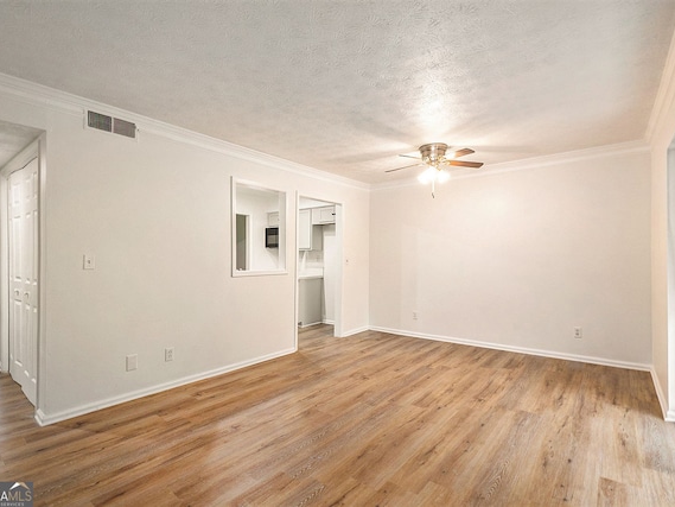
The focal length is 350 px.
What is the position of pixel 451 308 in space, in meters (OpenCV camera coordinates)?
(1.72, 0.83, 5.32)

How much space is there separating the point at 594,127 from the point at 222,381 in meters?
4.55

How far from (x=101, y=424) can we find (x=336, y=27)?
3232mm

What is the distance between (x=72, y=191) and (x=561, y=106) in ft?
13.4

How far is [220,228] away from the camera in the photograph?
3.92 meters

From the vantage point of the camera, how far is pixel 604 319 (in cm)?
416

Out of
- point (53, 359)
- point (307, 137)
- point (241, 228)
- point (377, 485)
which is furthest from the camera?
point (241, 228)

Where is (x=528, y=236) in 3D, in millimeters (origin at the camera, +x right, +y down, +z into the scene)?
(2538, -221, 4666)

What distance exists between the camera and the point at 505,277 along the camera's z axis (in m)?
4.84

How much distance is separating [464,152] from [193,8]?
2645 mm

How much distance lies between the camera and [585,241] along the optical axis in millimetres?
4284

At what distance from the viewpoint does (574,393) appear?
335 centimetres

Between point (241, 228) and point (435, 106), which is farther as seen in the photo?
point (241, 228)

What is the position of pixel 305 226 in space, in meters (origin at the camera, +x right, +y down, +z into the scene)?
(-0.63, -0.53, 6.85)

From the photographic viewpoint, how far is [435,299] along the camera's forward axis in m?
5.47

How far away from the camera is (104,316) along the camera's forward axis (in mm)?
3007

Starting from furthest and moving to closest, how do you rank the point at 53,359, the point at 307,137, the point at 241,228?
1. the point at 241,228
2. the point at 307,137
3. the point at 53,359

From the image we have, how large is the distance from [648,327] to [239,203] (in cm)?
630

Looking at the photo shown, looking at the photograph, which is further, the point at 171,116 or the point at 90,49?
the point at 171,116

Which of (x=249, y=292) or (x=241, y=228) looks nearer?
(x=249, y=292)

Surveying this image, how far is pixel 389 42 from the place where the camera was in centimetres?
207

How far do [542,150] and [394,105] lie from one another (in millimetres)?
2348

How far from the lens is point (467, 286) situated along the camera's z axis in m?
5.16
